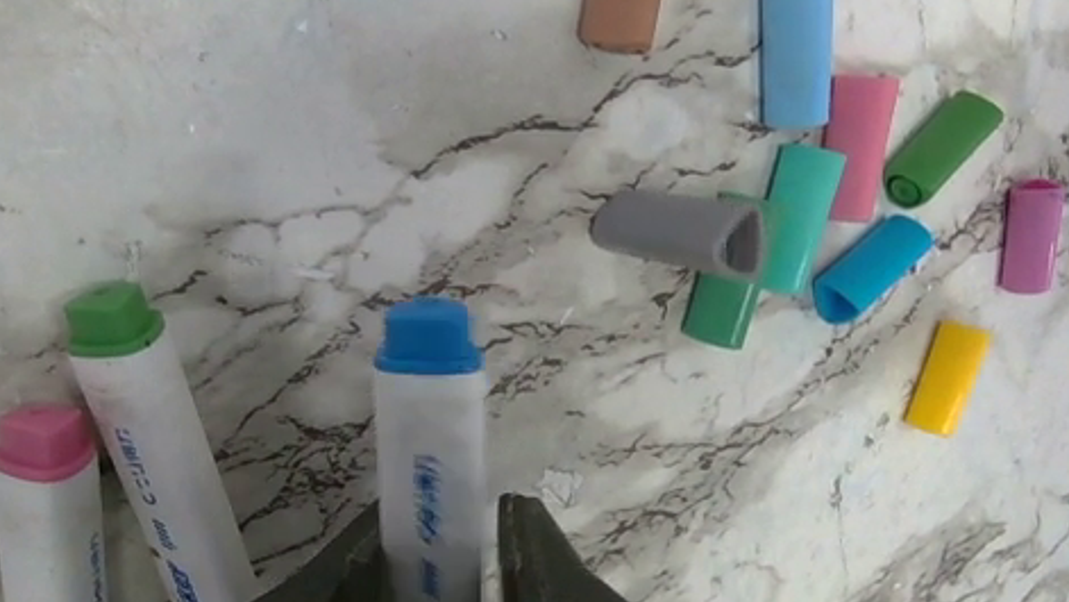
Could you tell me the width of the yellow cap at <956, 353>? [cm]
1.4 centimeters
What's the biggest dimension of the yellow cap at <956, 353>?
1. 0.8 centimeters
2. 3.0 centimeters
3. 0.4 centimeters
4. 1.5 centimeters
2
From the camera, how far is the pink cap at <861, 103>?
1. 7.4 centimeters
2. 29.3 centimeters
3. 18.5 centimeters
4. 11.7 centimeters
3
